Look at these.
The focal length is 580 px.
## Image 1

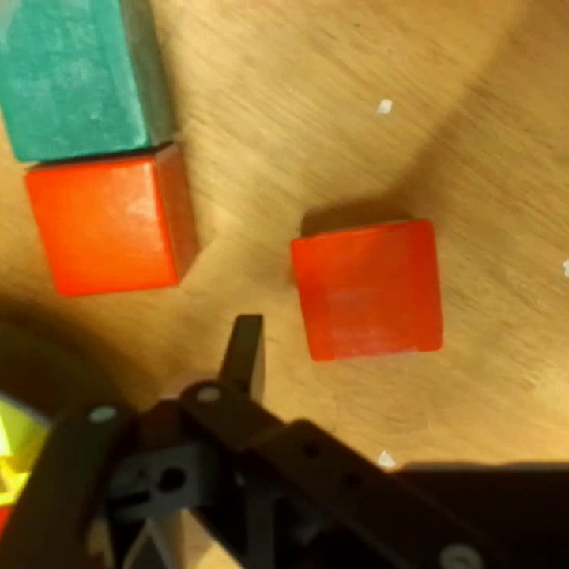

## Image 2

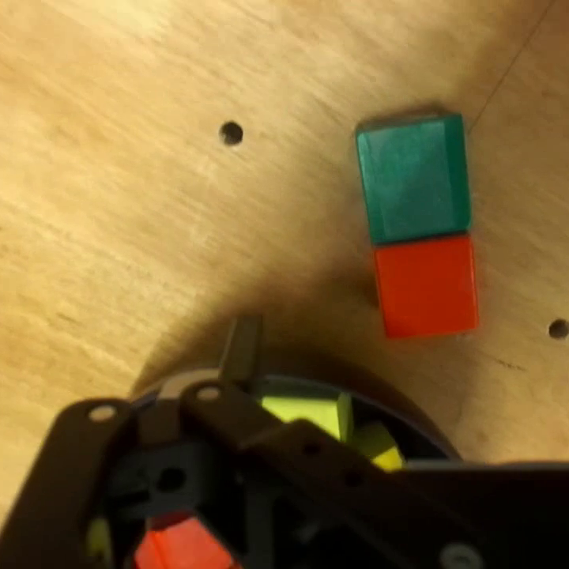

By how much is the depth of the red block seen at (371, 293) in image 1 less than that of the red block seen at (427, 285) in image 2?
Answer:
5.0cm
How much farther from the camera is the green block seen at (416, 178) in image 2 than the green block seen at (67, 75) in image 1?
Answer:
5.7cm
